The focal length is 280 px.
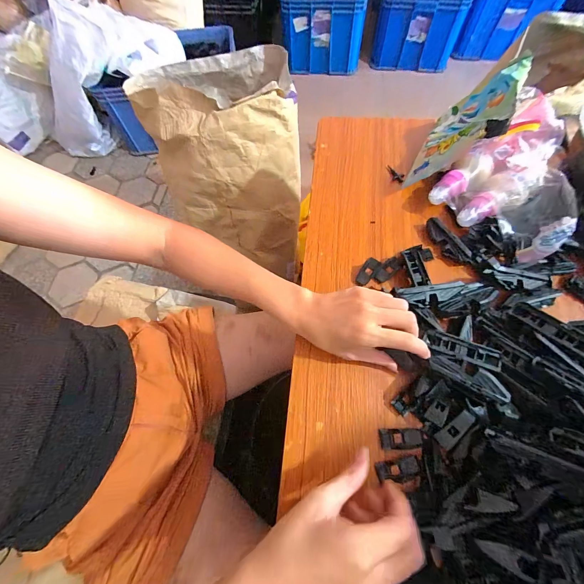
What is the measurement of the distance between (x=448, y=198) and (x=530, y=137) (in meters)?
0.12

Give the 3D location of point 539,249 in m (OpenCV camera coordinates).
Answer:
(0.281, -0.048, 0.319)

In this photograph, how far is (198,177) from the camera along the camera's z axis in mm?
662

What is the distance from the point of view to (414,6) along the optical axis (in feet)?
4.38

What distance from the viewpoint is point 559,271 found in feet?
1.08

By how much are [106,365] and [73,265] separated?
968 millimetres

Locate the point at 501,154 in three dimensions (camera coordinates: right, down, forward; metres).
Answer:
(0.270, -0.177, 0.361)

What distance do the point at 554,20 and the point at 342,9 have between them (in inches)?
49.39

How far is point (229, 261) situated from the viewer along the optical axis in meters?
0.32

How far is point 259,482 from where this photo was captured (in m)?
0.50

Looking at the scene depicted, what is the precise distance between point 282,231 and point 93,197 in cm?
51.6

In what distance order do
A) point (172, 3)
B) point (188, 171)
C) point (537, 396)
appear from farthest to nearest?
point (172, 3)
point (188, 171)
point (537, 396)

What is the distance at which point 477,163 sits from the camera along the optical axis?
14.34 inches

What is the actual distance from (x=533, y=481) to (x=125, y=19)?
5.787 feet

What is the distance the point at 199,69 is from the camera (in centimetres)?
69.8

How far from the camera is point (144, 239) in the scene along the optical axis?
30.2cm

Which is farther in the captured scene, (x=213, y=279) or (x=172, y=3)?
(x=172, y=3)

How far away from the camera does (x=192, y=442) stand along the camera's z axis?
45.6 cm

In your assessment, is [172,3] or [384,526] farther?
[172,3]

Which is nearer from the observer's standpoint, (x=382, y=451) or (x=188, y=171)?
(x=382, y=451)

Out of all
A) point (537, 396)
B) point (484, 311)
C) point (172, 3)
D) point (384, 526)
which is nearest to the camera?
point (384, 526)

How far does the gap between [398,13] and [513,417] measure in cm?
188.8

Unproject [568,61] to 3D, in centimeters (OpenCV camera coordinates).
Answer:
(55.8, -46.5, 56.7)
